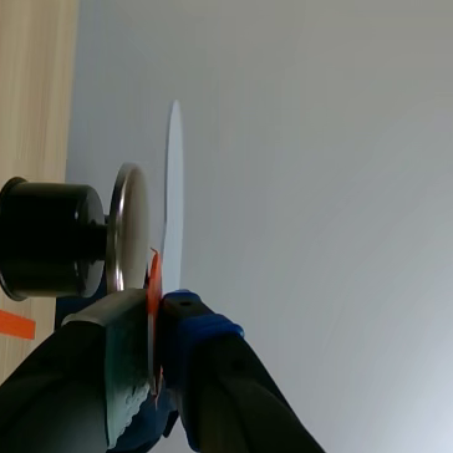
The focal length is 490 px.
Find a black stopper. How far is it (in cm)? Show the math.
Position in the image: (47, 229)
Opposite edges: (49, 183), (49, 295)
Size in pixels = 295 - 183 = 112 px
Real size ≈ 3.4 cm
Depth = focal length * real size / size in pixels = 490 * 3.4 / 112 = 14.9 cm
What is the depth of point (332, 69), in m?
0.840
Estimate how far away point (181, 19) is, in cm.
80.3
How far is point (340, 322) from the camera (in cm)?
112.9
